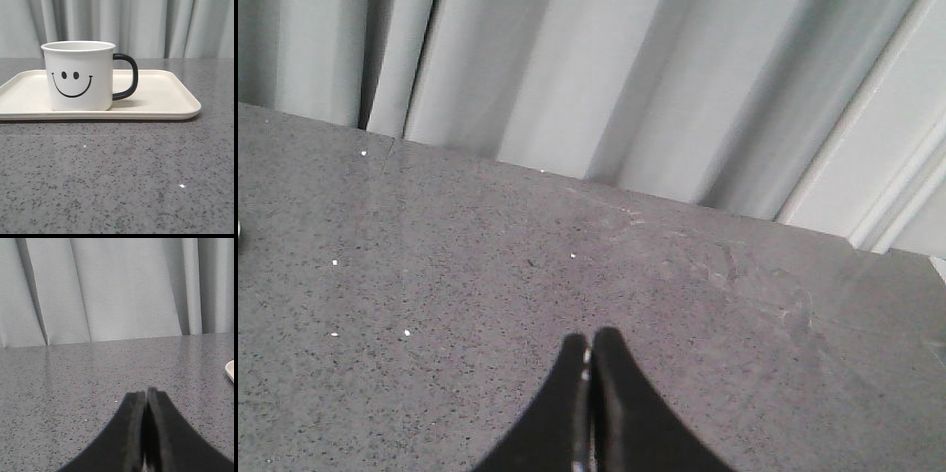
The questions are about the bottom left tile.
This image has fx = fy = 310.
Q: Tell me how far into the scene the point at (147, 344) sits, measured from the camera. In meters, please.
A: Depth: 0.590 m.
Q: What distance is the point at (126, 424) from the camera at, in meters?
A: Close to 0.093 m.
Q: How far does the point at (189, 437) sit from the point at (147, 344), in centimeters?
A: Roughly 51.1 cm in a straight line.
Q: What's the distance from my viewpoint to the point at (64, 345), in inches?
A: It's roughly 25.1 in from the lens.
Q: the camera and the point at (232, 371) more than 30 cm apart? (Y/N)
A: Y
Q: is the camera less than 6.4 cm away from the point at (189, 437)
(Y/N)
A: N
